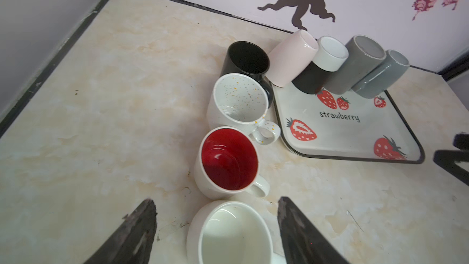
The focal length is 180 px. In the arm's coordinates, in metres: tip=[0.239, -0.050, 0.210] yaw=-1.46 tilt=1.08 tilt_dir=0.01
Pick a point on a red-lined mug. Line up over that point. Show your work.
Red-lined mug: at (228, 161)
Spot straight below the gripper: (189, 230)
Offset right in the picture ~ 0.062 m
Offset up in the picture ~ 0.094 m
Picture right, in the arm's axes = (cos(yaw), sin(yaw)) = (cos(-1.46), sin(-1.46)) = (0.111, -0.994)
Picture up, in the arm's axes = (-sin(yaw), cos(yaw)) = (0.994, 0.111)
Move = offset right * picture right + offset up * picture up = 0.062 * (0.111, -0.994) + 0.094 * (0.994, 0.111) = (0.100, -0.051) m
New position = tip + move = (0.239, -0.050) + (0.100, -0.051) = (0.339, -0.101) m
Distance to move = sqrt(0.100**2 + (-0.051)**2) = 0.112 m
Lined up before the move (within 0.02 m)? 0.112 >= 0.02, so no
